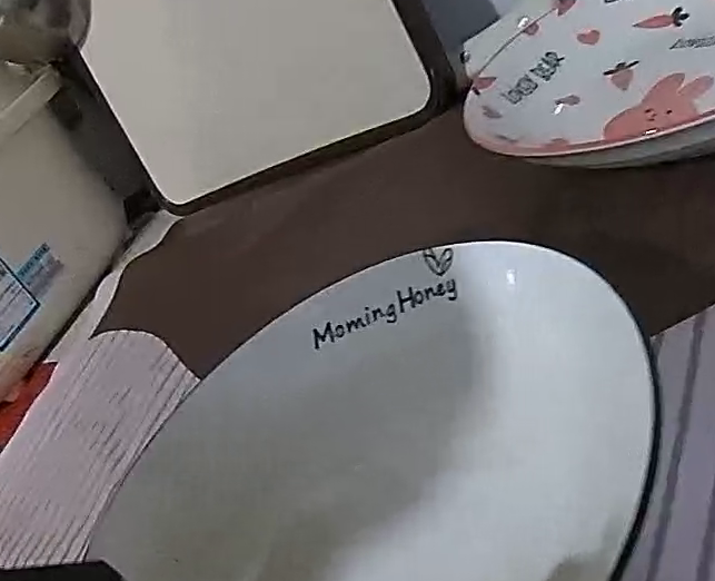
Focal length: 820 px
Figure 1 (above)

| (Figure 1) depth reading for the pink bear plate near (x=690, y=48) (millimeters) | 348 |
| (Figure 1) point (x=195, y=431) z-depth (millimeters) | 250 |
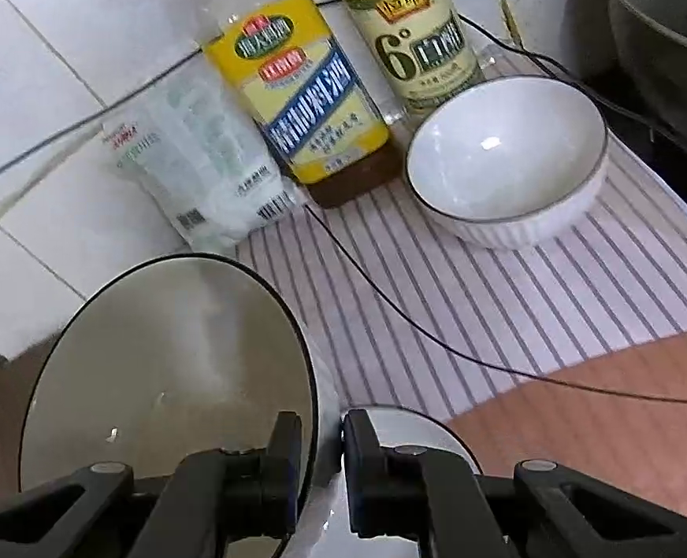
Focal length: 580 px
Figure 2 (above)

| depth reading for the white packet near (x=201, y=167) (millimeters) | 408 |
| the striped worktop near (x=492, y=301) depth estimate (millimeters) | 327 |
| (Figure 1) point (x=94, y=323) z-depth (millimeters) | 560 |
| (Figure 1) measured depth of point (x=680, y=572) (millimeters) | 159 |
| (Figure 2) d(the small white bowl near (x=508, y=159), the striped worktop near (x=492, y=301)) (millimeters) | 94 |
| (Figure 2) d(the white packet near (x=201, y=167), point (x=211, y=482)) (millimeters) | 354 |
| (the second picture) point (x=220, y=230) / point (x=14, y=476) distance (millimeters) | 285 |
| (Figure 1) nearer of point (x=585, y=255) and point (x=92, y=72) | point (x=585, y=255) |
